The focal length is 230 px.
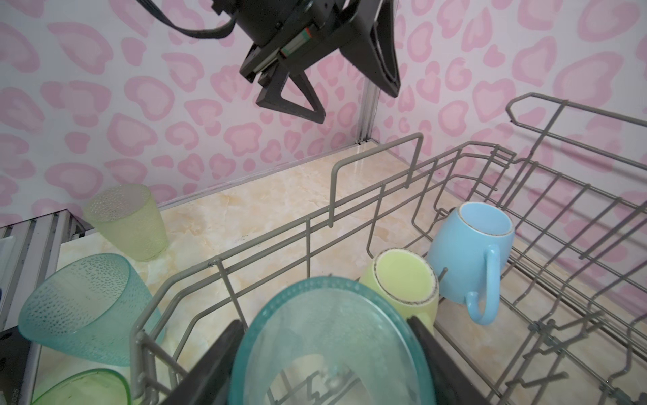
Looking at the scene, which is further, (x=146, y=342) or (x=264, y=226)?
(x=264, y=226)

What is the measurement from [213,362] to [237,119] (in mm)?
524

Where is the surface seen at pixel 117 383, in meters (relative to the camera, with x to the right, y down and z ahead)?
(-0.178, 0.145, 0.195)

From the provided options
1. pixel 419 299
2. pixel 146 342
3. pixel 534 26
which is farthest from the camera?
pixel 534 26

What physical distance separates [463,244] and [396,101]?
48.0 cm

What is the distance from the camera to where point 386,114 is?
2.159 feet

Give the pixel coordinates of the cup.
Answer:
(329, 336)

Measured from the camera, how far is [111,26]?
0.335 metres

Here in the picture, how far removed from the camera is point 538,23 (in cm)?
35.8

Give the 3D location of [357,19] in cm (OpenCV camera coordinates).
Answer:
(2.1, -10.1, 13.3)

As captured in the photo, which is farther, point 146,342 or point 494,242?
point 494,242

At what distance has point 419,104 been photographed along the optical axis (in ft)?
1.850

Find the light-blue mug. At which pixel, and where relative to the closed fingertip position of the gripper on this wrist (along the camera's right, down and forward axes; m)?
[469,252], offset (0.163, -0.001, 0.153)

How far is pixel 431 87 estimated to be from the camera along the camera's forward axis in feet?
1.727

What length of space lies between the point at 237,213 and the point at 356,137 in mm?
469

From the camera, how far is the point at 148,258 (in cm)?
35.8

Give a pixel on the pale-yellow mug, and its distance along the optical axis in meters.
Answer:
[403, 280], 0.201 meters

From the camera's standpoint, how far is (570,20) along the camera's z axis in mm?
332

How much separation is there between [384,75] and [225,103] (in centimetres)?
41.2

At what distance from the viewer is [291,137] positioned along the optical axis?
0.617 meters
